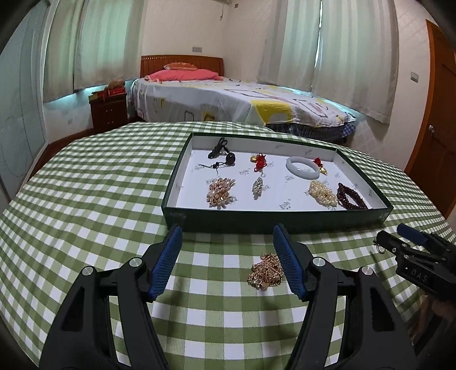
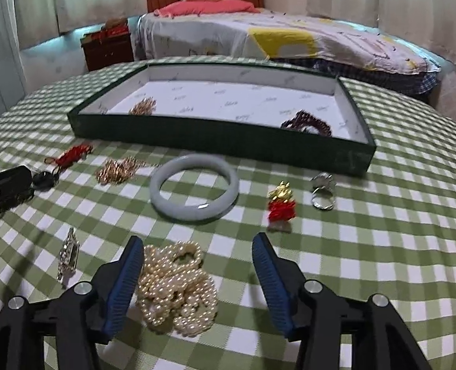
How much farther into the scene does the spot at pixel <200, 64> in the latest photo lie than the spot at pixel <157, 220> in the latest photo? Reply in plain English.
The depth offset of the spot at pixel <200, 64> in the latest photo relative to the spot at pixel <157, 220> in the latest photo is 0.20 meters.
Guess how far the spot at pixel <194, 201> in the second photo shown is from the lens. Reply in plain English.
The camera depth at the spot at pixel <194, 201> in the second photo shown is 0.18 meters.
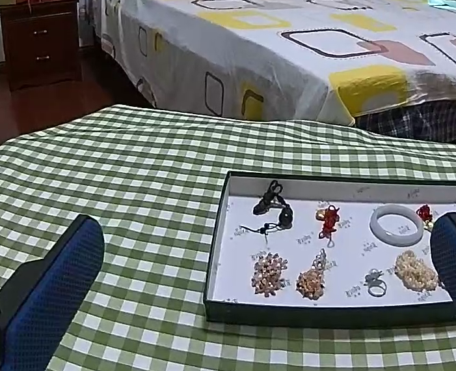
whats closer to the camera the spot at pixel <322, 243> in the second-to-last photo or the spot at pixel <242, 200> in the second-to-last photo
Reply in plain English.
For the spot at pixel <322, 243> in the second-to-last photo versus the spot at pixel <242, 200> in the second-to-last photo, closer to the camera is the spot at pixel <322, 243> in the second-to-last photo.
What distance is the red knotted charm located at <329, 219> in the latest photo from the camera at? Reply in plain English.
The red knotted charm located at <329, 219> in the latest photo lies at roughly 0.48 meters from the camera.
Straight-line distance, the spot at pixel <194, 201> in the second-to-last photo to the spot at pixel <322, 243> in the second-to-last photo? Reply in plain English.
distance from the spot at pixel <194, 201> in the second-to-last photo to the spot at pixel <322, 243> in the second-to-last photo is roughly 0.10 meters
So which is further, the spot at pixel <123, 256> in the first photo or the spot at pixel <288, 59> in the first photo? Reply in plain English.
Out of the spot at pixel <123, 256> in the first photo and the spot at pixel <288, 59> in the first photo, the one further from the camera is the spot at pixel <288, 59> in the first photo.
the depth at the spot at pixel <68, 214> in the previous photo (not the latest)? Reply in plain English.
The estimated depth of the spot at pixel <68, 214> in the previous photo (not the latest) from the camera is 0.17 meters.
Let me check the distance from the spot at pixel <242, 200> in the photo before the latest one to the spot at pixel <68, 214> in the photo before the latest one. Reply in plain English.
The distance of the spot at pixel <242, 200> in the photo before the latest one from the spot at pixel <68, 214> in the photo before the latest one is about 0.14 meters.
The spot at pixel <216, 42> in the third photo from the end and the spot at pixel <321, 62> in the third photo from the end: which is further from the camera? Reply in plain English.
Seen from the camera, of the spot at pixel <216, 42> in the third photo from the end and the spot at pixel <321, 62> in the third photo from the end the further one is the spot at pixel <216, 42> in the third photo from the end.
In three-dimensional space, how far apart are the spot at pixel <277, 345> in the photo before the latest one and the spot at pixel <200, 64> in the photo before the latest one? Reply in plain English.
The distance of the spot at pixel <277, 345> in the photo before the latest one from the spot at pixel <200, 64> in the photo before the latest one is about 0.40 meters.
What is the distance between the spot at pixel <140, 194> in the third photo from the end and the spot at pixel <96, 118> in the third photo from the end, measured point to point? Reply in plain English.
The distance separating the spot at pixel <140, 194> in the third photo from the end and the spot at pixel <96, 118> in the third photo from the end is roughly 2.01 meters.
